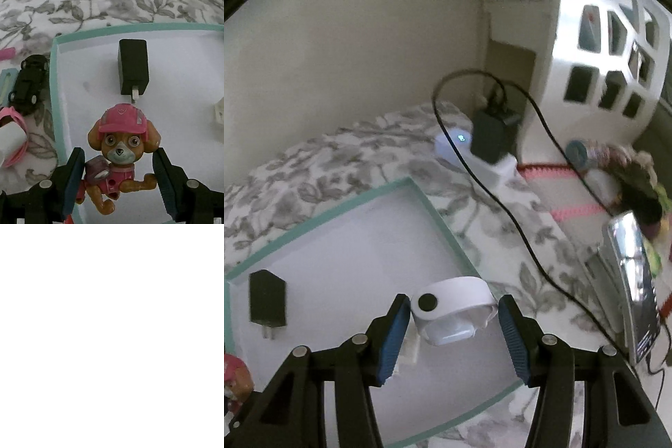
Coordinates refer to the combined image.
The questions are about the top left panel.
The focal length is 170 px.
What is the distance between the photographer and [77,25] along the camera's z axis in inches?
9.22

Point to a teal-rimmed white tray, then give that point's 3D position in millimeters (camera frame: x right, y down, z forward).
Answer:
(53,95), at (-59, -16, 164)

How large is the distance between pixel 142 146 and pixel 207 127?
0.121 meters

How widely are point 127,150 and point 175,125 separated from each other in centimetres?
10.2

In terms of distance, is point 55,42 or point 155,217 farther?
point 55,42

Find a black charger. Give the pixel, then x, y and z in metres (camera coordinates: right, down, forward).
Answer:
[134, 71], at (0.022, -0.039, 0.163)

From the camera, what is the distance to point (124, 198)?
15.6cm

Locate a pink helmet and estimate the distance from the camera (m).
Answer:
(123, 119), 0.102 m

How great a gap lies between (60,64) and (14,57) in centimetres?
8.4

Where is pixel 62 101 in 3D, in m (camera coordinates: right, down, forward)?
(-0.057, -0.012, 0.190)

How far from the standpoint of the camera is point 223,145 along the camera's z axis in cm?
17.3

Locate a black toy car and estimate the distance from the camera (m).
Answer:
(29, 81), 0.178 m

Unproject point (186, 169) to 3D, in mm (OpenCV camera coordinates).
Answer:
(81, 63, 165)

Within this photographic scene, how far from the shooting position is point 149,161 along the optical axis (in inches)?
6.63

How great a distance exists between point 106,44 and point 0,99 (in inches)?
6.14

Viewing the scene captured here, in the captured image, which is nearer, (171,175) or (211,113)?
(171,175)

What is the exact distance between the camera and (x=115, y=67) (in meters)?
0.207

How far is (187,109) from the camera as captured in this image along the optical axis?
0.618ft

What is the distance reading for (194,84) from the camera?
0.660ft

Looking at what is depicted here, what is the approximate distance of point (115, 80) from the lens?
0.201m

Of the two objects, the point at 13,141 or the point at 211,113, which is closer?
the point at 13,141
